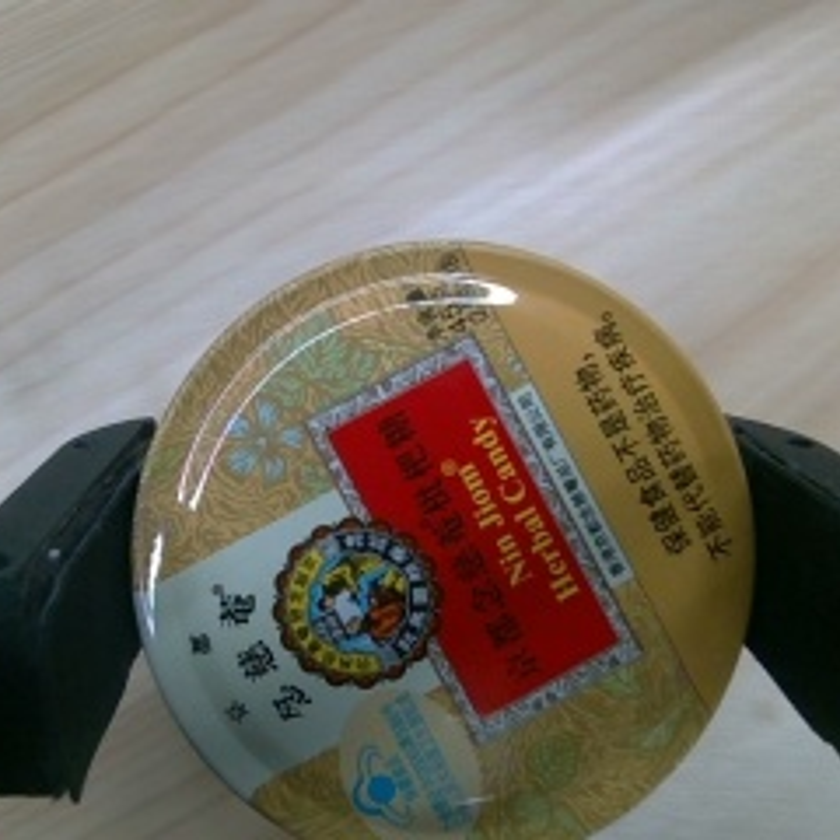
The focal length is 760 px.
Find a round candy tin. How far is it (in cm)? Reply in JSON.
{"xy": [442, 547], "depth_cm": 7.7}
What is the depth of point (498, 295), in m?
0.08
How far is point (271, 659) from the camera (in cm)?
7.6
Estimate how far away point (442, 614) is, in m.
0.08
